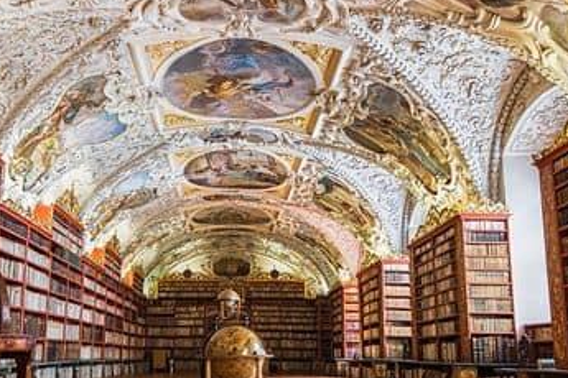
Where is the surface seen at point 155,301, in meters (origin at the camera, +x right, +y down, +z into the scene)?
(-5.93, 5.18, 30.29)

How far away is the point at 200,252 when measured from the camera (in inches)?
1233

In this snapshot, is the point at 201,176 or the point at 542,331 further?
the point at 201,176

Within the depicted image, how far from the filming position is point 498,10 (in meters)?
9.07

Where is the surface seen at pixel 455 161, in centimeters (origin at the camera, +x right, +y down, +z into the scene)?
(315, -49, 1283)

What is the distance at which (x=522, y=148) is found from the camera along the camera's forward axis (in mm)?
12438

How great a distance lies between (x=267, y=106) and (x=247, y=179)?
6465mm

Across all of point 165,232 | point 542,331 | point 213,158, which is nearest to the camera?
point 542,331

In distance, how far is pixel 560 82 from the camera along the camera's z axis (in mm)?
9085

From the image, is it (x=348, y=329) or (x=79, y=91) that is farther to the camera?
(x=348, y=329)

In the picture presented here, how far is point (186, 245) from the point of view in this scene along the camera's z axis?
2996 cm

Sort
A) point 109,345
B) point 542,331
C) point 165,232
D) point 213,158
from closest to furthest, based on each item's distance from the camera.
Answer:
point 542,331 < point 213,158 < point 109,345 < point 165,232

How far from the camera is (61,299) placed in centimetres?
1623

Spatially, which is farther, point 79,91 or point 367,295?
point 367,295

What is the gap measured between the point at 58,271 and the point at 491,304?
9791 millimetres

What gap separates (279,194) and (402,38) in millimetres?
11319

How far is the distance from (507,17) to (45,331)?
11.4 meters

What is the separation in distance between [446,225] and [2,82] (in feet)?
27.6

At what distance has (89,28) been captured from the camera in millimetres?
10226

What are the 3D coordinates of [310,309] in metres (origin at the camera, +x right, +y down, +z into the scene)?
(1.16, 5.65, 31.27)

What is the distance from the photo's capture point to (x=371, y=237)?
20.4m

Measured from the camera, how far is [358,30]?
10655 mm

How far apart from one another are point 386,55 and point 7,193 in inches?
283
